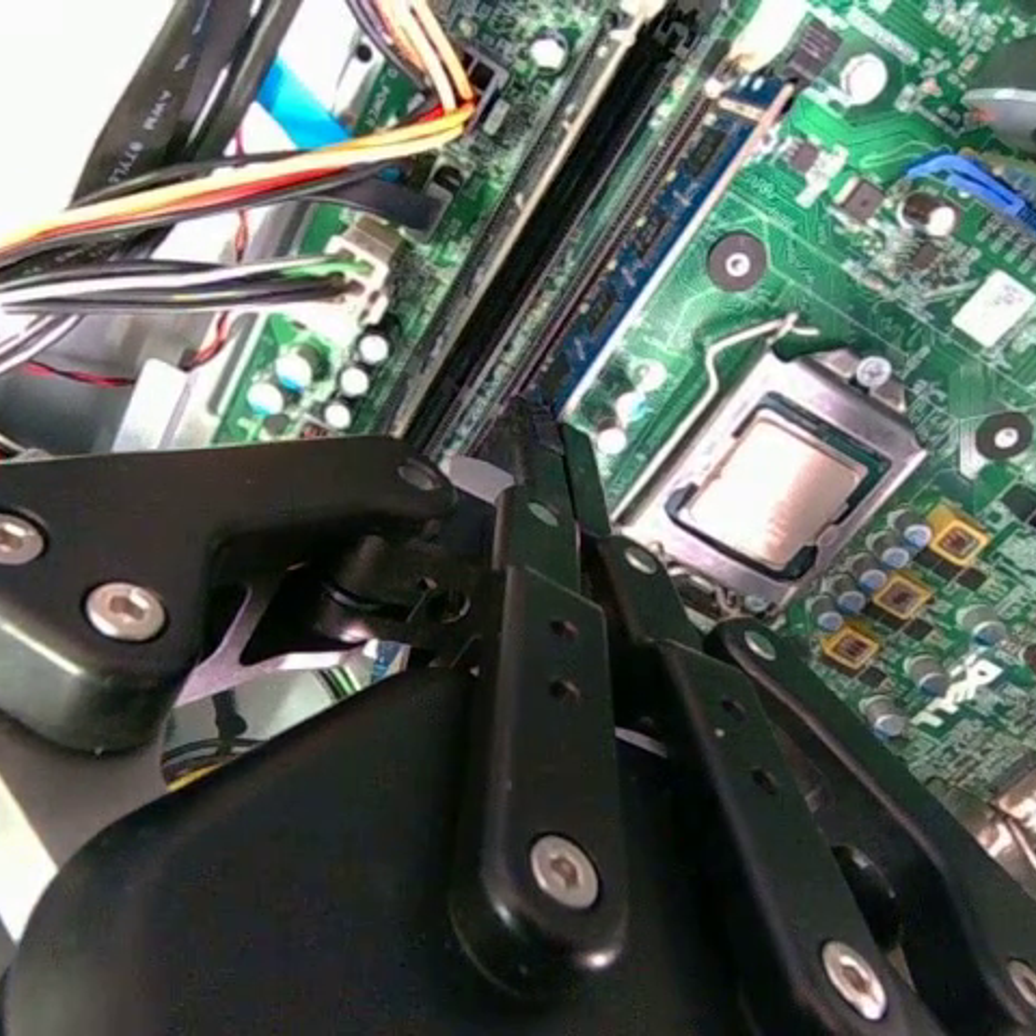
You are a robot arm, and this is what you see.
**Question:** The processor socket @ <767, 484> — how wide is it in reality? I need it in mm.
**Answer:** About 56mm.

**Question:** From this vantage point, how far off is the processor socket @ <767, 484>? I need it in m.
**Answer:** About 0.194m.

